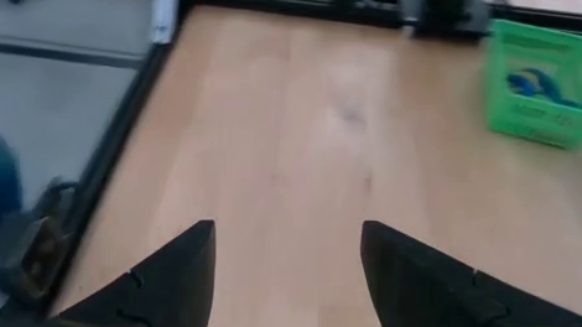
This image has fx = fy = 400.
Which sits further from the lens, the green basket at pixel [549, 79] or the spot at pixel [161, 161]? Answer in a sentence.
As for the spot at pixel [161, 161] and the green basket at pixel [549, 79], the farther away is the green basket at pixel [549, 79].
